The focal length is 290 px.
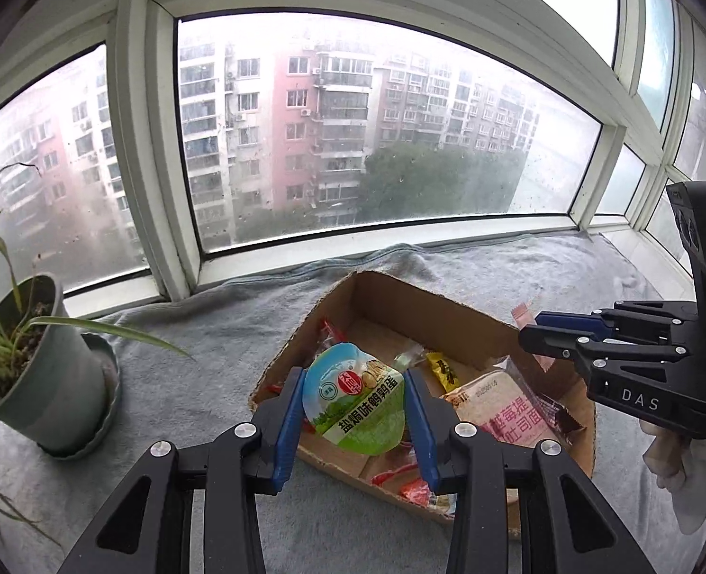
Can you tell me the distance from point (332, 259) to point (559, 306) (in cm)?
34.3

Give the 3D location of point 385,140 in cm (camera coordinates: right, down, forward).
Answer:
(4.0, -18.3, 32.9)

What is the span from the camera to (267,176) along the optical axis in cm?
30.3

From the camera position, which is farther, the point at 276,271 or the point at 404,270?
the point at 404,270

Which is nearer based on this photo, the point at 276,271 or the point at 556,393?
the point at 556,393

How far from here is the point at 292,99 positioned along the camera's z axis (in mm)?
254

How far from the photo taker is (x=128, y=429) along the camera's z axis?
180mm

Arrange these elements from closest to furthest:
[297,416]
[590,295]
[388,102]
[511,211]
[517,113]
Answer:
[297,416] < [388,102] < [517,113] < [590,295] < [511,211]

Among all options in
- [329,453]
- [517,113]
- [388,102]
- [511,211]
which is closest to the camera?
[329,453]

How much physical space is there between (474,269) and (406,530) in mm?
349

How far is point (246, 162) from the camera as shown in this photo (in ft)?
0.922

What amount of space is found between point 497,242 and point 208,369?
0.476 meters

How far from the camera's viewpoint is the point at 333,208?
0.368 meters

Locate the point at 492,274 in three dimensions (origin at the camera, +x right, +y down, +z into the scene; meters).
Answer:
(0.206, -0.020, 0.396)

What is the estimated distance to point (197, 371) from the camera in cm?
23.9

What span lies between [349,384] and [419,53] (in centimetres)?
35.6

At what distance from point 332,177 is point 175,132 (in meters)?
0.192

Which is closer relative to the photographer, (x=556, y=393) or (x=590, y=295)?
(x=556, y=393)

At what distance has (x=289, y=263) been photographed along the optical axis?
349 mm

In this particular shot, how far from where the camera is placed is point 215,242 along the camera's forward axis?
32.4cm

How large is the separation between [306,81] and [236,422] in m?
0.331

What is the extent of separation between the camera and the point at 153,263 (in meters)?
0.259

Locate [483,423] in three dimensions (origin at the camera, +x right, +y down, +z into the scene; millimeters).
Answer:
(98, 101, 186)
